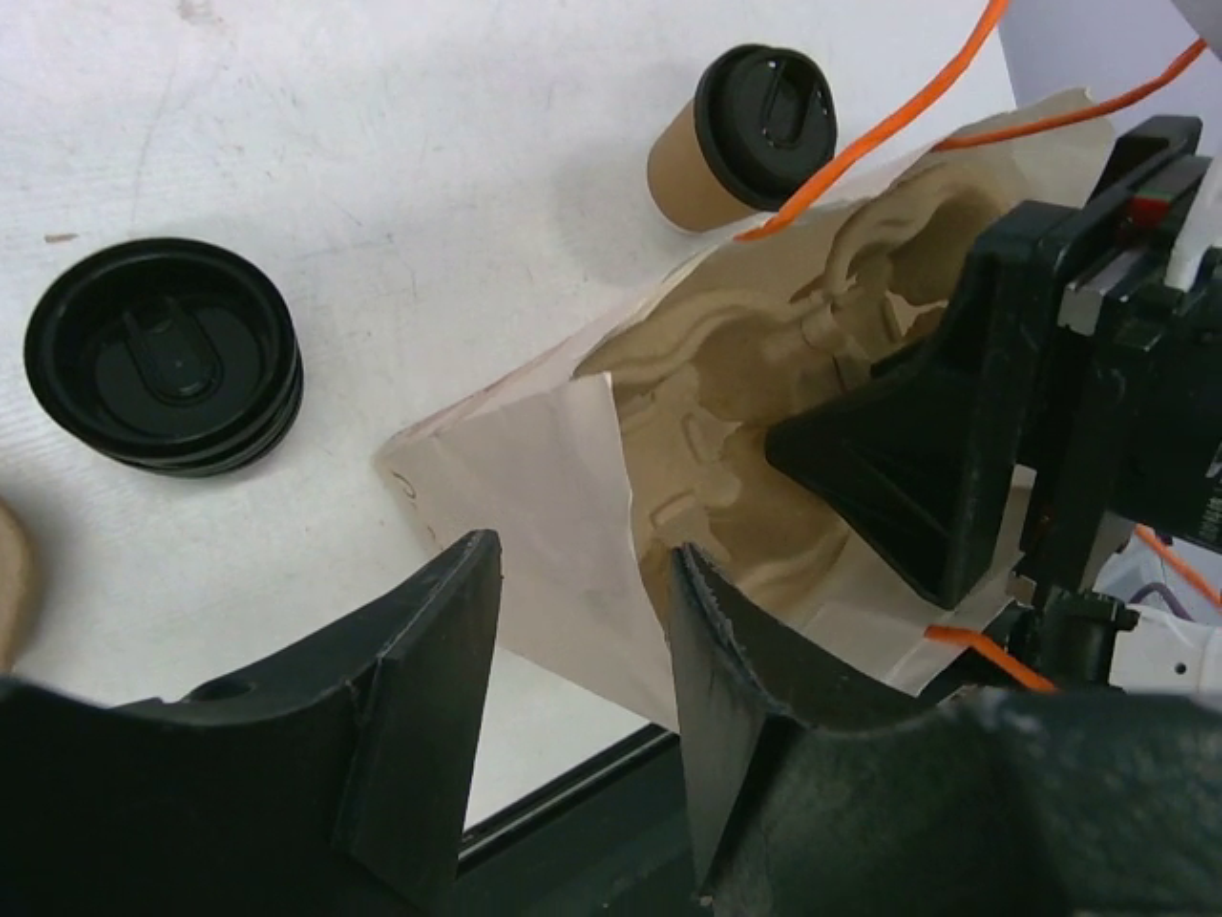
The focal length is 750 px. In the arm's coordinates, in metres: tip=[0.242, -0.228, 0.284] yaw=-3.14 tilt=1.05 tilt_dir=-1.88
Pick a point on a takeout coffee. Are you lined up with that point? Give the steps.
Takeout coffee: pixel (745, 134)
Where the gripper would land if it went straight down: (358, 538)
Gap right in the picture: about 0.162 m
Gap up in the picture: about 0.206 m
Picture right, in the arm's axes = (cos(yaw), sin(yaw)) = (cos(-3.14), sin(-3.14)) = (-1.000, -0.002)
Picture up, in the arm's axes = (-sin(yaw), cos(yaw)) = (0.002, -1.000)
Move = gap right * picture right + gap up * picture up = 0.162 * (-1.000, -0.002) + 0.206 * (0.002, -1.000) = (-0.162, -0.206) m
Target = tip + move = (0.242, -0.228) + (-0.162, -0.206) = (0.080, -0.434) m
Length of the move = sqrt((-0.162)^2 + (-0.206)^2) = 0.262 m
Lined up (within 0.02 m)? 0.262 >= 0.02, so no
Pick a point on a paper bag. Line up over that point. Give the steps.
Paper bag: pixel (537, 497)
Where the gripper would land if it went straight down: (358, 538)
Gap right in the picture: about 0.012 m
Gap up in the picture: about 0.014 m
Picture right, in the arm's axes = (cos(yaw), sin(yaw)) = (cos(-3.14), sin(-3.14)) = (-1.000, -0.002)
Picture up, in the arm's axes = (-sin(yaw), cos(yaw)) = (0.002, -1.000)
Move = gap right * picture right + gap up * picture up = 0.012 * (-1.000, -0.002) + 0.014 * (0.002, -1.000) = (-0.012, -0.014) m
Target = tip + move = (0.242, -0.228) + (-0.012, -0.014) = (0.230, -0.242) m
Length of the move = sqrt((-0.012)^2 + (-0.014)^2) = 0.018 m
Lined up before the move (within 0.02 m)? 0.018 < 0.02, so yes
